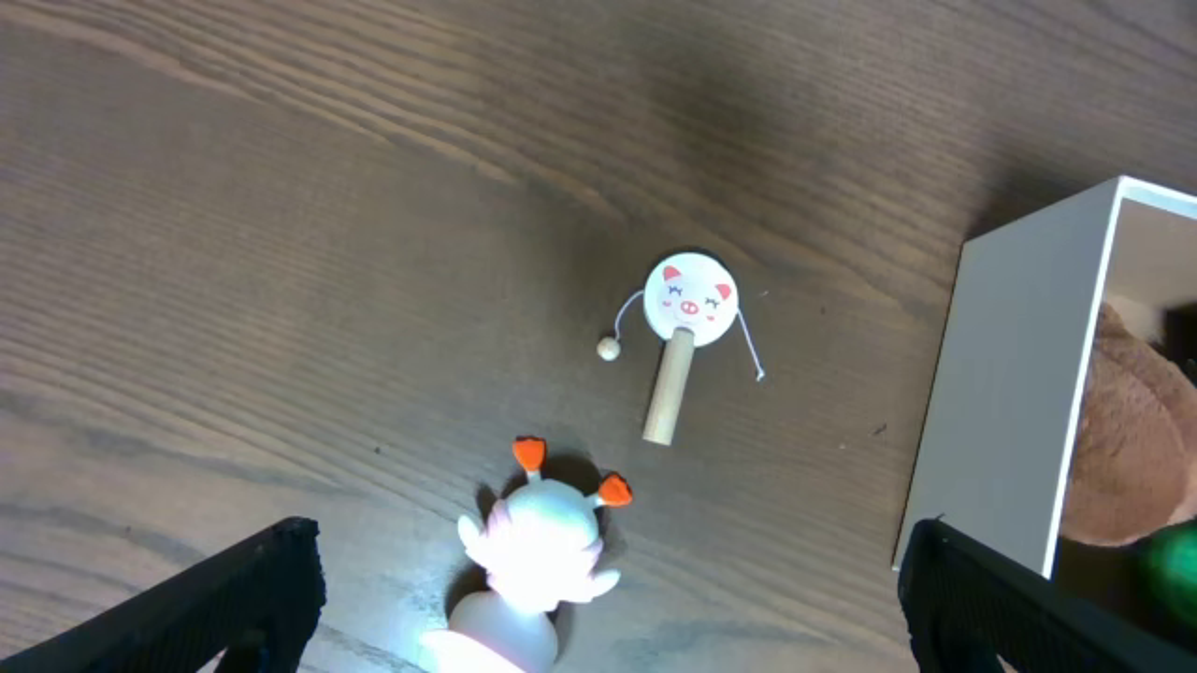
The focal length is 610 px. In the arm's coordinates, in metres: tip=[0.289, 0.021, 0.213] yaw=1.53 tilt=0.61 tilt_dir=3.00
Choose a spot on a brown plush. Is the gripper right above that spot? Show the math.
Brown plush: pixel (1132, 477)
Where the gripper would land: (569, 468)
Gap right in the image ≈ 0.237 m
Gap up in the image ≈ 0.002 m
Image right, in the arm's axes = (cos(yaw), sin(yaw)) = (cos(1.53), sin(1.53)) = (0.041, 0.999)
Image up, in the arm's axes = (-sin(yaw), cos(yaw)) = (-0.999, 0.041)
Move = gap right × image right + gap up × image up = 0.237 × (0.041, 0.999) + 0.002 × (-0.999, 0.041) = (0.008, 0.237) m
New position = tip + move = (0.289, 0.021) + (0.008, 0.237) = (0.297, 0.258) m
Distance to move = √(0.008² + 0.237²) = 0.237 m
Lined up (within 0.02 m)? 0.237 ≥ 0.02, so no
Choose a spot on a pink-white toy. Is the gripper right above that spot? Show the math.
Pink-white toy: pixel (537, 543)
Where the gripper would land: (569, 468)
Gap right in the image ≈ -0.014 m
Gap up in the image ≈ -0.031 m
Image right, in the arm's axes = (cos(yaw), sin(yaw)) = (cos(1.53), sin(1.53)) = (0.041, 0.999)
Image up, in the arm's axes = (-sin(yaw), cos(yaw)) = (-0.999, 0.041)
Move = gap right × image right + gap up × image up = -0.014 × (0.041, 0.999) + (-0.031) × (-0.999, 0.041) = (0.030, -0.015) m
New position = tip + move = (0.289, 0.021) + (0.030, -0.015) = (0.319, 0.006) m
Distance to move = √(0.030² + (-0.015)²) = 0.034 m
Lined up (within 0.02 m)? 0.034 ≥ 0.02, so no
